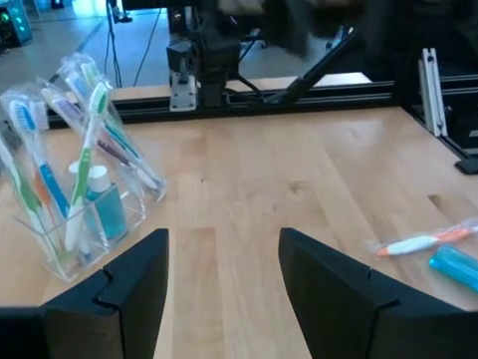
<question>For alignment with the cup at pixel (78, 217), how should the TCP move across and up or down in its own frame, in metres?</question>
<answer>To center the cup at pixel (78, 217) on the tool axis, the gripper moves 0.130 metres to the left and 0.093 metres down.</answer>
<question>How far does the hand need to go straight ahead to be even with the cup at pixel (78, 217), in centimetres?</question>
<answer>The approach-axis offset between the TCP and the cup at pixel (78, 217) is 20.4 centimetres.</answer>
